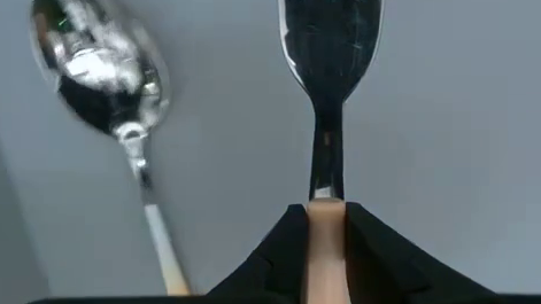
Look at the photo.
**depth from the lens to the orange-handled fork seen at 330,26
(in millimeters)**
approximately 92mm

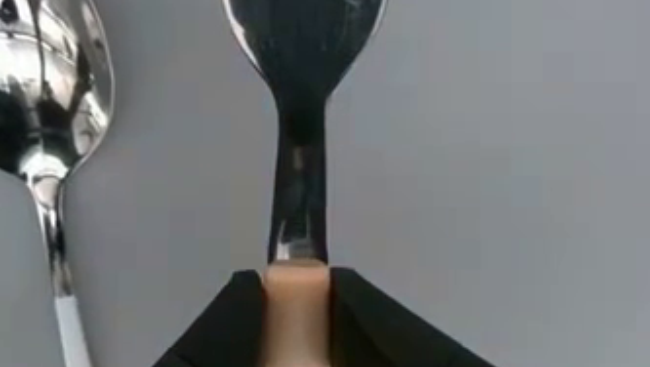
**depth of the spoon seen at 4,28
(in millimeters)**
approximately 109mm

